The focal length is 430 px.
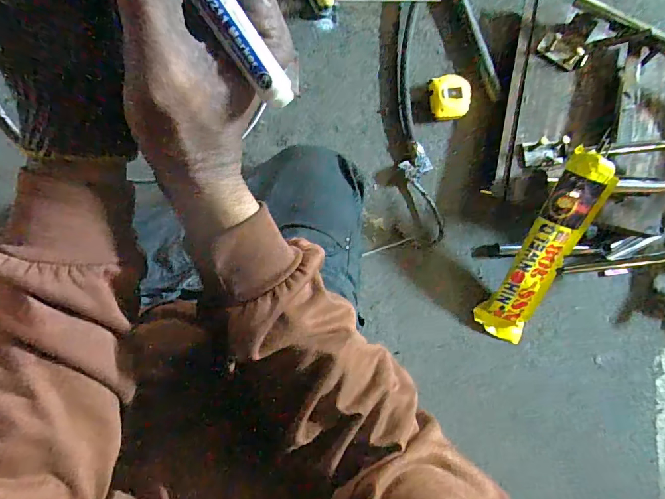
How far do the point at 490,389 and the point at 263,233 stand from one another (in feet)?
2.143

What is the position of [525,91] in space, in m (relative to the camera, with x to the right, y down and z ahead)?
(0.324, -0.266, 0.727)

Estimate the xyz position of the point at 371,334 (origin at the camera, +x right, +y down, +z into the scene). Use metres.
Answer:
(0.064, 0.141, 0.716)

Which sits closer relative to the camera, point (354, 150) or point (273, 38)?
point (273, 38)

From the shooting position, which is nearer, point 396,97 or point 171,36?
point 171,36

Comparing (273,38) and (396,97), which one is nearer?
(273,38)

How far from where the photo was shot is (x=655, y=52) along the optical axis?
2.360ft

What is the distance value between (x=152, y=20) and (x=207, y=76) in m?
0.029

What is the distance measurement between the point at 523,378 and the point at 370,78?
1.931 ft

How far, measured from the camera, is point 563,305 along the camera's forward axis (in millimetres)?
774

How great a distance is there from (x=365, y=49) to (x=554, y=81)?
32.3cm

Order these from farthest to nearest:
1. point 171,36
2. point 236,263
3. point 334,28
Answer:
1. point 334,28
2. point 236,263
3. point 171,36

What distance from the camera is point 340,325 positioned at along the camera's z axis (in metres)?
0.257

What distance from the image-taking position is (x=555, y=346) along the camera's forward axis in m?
0.771

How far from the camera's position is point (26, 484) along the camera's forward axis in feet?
0.714

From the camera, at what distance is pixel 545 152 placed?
2.329 feet

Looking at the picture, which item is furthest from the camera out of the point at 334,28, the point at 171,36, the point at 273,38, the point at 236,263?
the point at 334,28

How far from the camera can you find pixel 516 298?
27.34 inches

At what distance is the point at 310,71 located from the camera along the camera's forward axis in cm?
72.4

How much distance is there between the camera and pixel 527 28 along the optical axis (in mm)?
741

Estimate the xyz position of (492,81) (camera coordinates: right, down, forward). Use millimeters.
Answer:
(274, -288, 740)

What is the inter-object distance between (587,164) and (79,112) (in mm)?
621

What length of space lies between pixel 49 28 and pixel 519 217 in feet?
2.159
